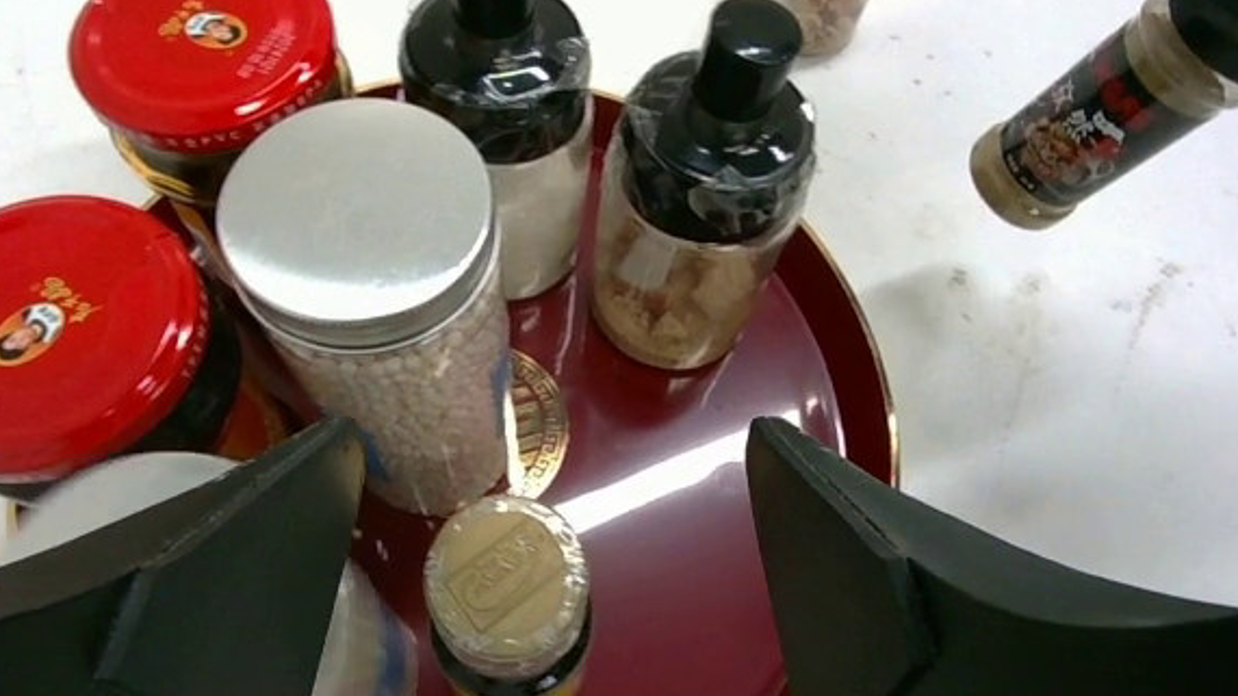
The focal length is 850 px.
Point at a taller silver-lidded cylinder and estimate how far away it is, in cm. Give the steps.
Location: (356, 211)
Endpoints: (292, 369), (496, 230)
Size in pixels = sqrt((496 - 292)^2 + (369 - 230)^2) = 247 px
Physical size ≈ 5.6 cm
Distance from the camera = focal length * physical size / size in pixels = 850 * 5.6 / 247 = 19.3 cm
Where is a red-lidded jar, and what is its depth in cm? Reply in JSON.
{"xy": [66, 332], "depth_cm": 17.6}
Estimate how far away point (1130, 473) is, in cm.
32.5
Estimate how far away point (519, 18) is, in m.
0.235
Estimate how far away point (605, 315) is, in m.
0.320
